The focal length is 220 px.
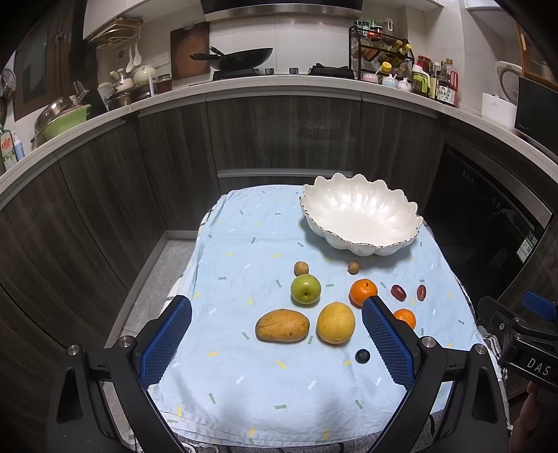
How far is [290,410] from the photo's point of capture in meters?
0.204

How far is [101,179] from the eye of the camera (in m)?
0.592

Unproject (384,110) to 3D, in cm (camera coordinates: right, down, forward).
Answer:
(41.3, -48.5, 64.2)

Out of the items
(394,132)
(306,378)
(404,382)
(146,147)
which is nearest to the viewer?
(404,382)

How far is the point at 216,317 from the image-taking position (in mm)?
314

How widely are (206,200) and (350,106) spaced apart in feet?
2.466

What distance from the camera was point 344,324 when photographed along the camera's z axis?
0.832ft

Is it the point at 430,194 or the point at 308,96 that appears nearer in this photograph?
the point at 308,96

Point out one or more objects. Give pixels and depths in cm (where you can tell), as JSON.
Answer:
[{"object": "wok", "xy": [240, 56], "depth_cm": 68.5}, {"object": "yellow citrus", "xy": [336, 323], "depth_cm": 25.6}, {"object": "blueberry", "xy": [362, 356], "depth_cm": 25.1}, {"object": "light blue cloth", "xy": [243, 250], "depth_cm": 42.9}, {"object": "spice rack", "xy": [380, 52]}, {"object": "green apple", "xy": [304, 289], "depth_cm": 31.5}]

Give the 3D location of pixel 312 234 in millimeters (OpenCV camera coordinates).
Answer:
(78, -6, 465)

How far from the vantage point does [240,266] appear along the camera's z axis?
1.302ft

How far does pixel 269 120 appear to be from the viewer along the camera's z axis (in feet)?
2.360

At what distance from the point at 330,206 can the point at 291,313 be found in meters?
0.325

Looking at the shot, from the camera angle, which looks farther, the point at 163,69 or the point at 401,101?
the point at 163,69

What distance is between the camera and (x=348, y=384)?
0.225 metres

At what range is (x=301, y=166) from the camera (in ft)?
2.755

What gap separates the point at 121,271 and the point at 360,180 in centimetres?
96.6

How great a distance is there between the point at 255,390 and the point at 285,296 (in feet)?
0.531
